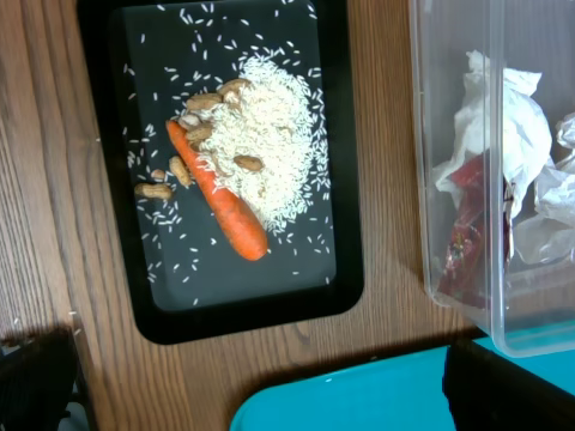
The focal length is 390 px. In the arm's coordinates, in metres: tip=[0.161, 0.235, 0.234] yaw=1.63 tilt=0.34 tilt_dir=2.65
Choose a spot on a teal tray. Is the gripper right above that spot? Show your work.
Teal tray: at (377, 395)
Where the gripper would land: (208, 211)
Error right in the picture ≈ 0.167 m
Error up in the picture ≈ -0.193 m
Picture right, in the arm's axes = (cos(yaw), sin(yaw)) = (cos(1.63), sin(1.63)) = (-0.059, 0.998)
Picture up, in the arm's axes = (-sin(yaw), cos(yaw)) = (-0.998, -0.059)
Move = error right × picture right + error up × picture up = 0.167 × (-0.059, 0.998) + (-0.193) × (-0.998, -0.059) = (0.183, 0.178) m
Goal = tip + move = (0.161, 0.235) + (0.183, 0.178) = (0.344, 0.413) m
Distance to move = √(0.183² + 0.178²) = 0.255 m
Lined up (within 0.02 m)? 0.255 ≥ 0.02, so no
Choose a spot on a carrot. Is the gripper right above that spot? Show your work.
Carrot: at (242, 229)
Where the gripper would land: (208, 211)
Error right in the picture ≈ 0.026 m
Error up in the picture ≈ -0.013 m
Picture right, in the arm's axes = (cos(yaw), sin(yaw)) = (cos(1.63), sin(1.63)) = (-0.059, 0.998)
Picture up, in the arm's axes = (-sin(yaw), cos(yaw)) = (-0.998, -0.059)
Move = error right × picture right + error up × picture up = 0.026 × (-0.059, 0.998) + (-0.013) × (-0.998, -0.059) = (0.011, 0.027) m
Goal = tip + move = (0.161, 0.235) + (0.011, 0.027) = (0.172, 0.262) m
Distance to move = √(0.011² + 0.027²) = 0.029 m
Lined up (within 0.02 m)? 0.029 ≥ 0.02, so no
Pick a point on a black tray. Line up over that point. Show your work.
Black tray: at (301, 285)
Where the gripper would land: (208, 211)
Error right in the picture ≈ 0.083 m
Error up in the picture ≈ -0.071 m
Picture right, in the arm's axes = (cos(yaw), sin(yaw)) = (cos(1.63), sin(1.63)) = (-0.059, 0.998)
Picture up, in the arm's axes = (-sin(yaw), cos(yaw)) = (-0.998, -0.059)
Move = error right × picture right + error up × picture up = 0.083 × (-0.059, 0.998) + (-0.071) × (-0.998, -0.059) = (0.066, 0.087) m
Goal = tip + move = (0.161, 0.235) + (0.066, 0.087) = (0.227, 0.322) m
Distance to move = √(0.066² + 0.087²) = 0.109 m
Lined up to begin with (within 0.02 m)? 0.109 ≥ 0.02, so no
